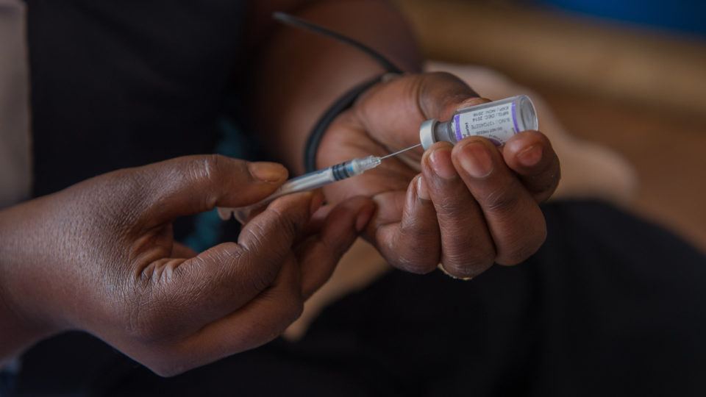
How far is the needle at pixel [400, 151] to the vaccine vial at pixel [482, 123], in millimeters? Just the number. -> 43
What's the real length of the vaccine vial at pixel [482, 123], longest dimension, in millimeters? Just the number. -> 37
